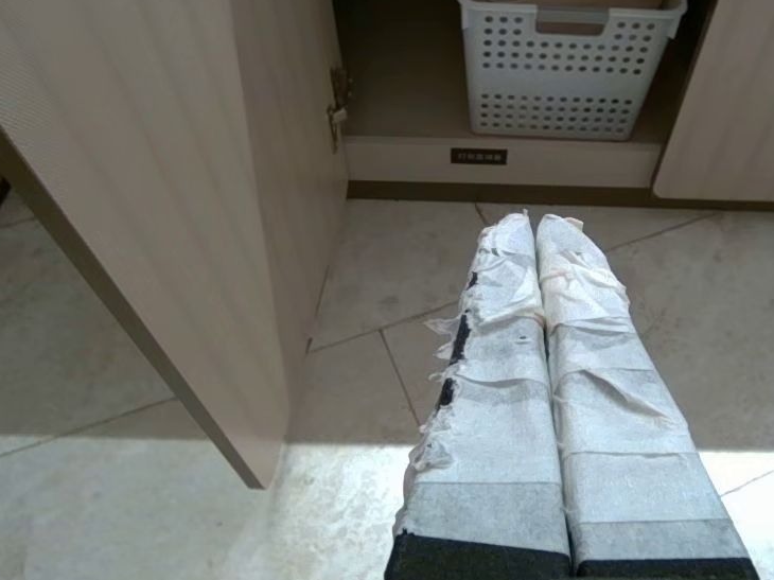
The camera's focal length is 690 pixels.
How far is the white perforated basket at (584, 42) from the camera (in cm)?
79.1
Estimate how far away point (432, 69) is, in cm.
99.0
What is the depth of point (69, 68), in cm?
30.6
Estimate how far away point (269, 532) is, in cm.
70.8
